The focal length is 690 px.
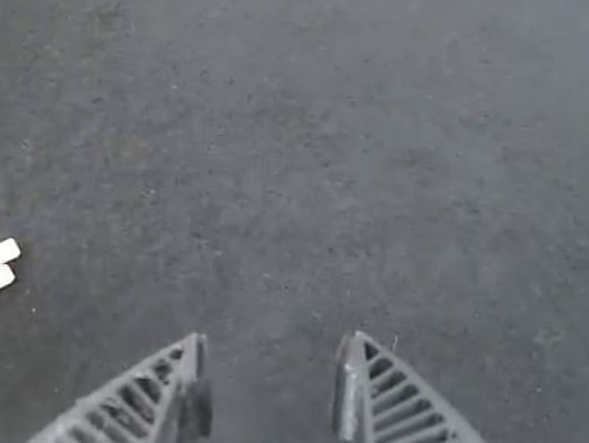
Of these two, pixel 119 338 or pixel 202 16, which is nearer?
pixel 119 338

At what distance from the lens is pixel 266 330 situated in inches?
7.60

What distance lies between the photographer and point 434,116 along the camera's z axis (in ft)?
0.768

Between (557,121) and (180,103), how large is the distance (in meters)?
0.125

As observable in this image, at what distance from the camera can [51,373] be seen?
18.4cm

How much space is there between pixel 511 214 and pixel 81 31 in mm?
162

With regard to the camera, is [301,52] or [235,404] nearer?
[235,404]

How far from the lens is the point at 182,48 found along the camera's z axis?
248 mm

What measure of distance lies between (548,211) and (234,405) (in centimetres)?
11.2

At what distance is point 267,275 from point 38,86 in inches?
4.25

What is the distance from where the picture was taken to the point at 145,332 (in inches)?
7.54

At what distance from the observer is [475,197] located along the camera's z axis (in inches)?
8.59

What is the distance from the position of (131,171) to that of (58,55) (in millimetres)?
60

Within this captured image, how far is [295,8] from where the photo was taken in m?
0.260

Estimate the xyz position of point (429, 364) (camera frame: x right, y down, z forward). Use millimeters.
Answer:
(37, 39, 190)

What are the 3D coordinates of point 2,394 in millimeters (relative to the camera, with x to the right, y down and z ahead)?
(-78, 47, 181)

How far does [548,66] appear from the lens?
0.246 m

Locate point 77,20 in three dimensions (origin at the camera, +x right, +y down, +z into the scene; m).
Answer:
(-0.080, -0.074, 0.255)

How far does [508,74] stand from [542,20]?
30mm

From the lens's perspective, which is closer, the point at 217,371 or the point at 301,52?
the point at 217,371

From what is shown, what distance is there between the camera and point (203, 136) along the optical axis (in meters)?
0.228
